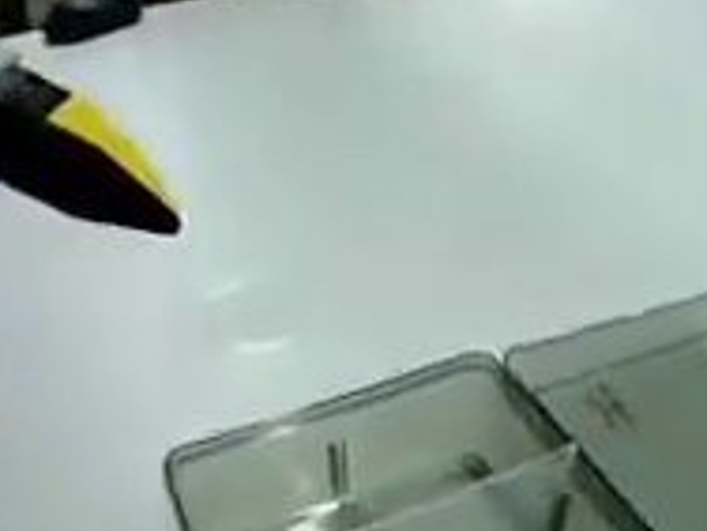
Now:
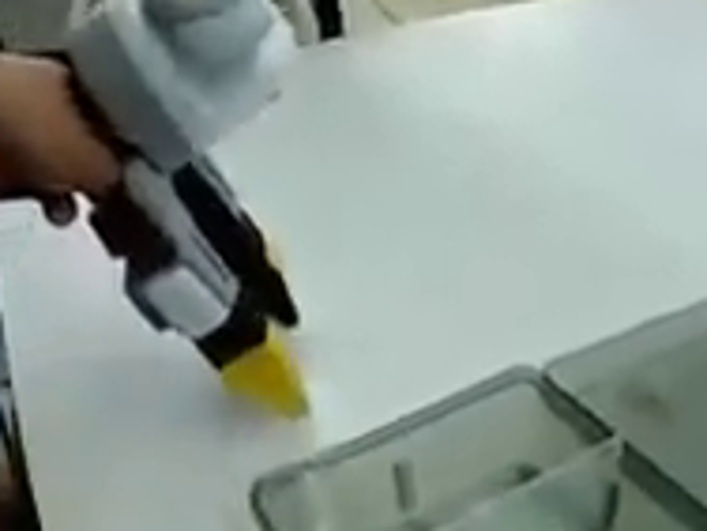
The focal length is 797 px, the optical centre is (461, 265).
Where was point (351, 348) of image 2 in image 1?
[309, 307]
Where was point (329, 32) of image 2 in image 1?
out of view
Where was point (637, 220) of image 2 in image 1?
[633, 201]
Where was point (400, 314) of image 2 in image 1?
[367, 275]
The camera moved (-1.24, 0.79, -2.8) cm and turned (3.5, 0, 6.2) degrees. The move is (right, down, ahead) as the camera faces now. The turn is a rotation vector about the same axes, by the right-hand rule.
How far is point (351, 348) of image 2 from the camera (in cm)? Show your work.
Match in image 1: (309, 307)
Lens distortion: small
Corrected for the turn = (309, 307) rotated by (-3.5, 0, -6.2) degrees = (316, 372)
Shift in x = 316 - 351 = -35 px
Pixels from centre = 316 - 461 = -145 px
Depth = (focal length * move right - pixels from centre * move ahead) / shift = (797 * (-1.24) - (-145) * (-2.8)) / (-35) = (-988.28 - 406) / (-35) = -1394.28 / (-35) = 39.8 cm
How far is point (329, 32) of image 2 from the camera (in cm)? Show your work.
Match in image 1: out of view, so can't triangulate
Estimated depth: about 109.1 cm
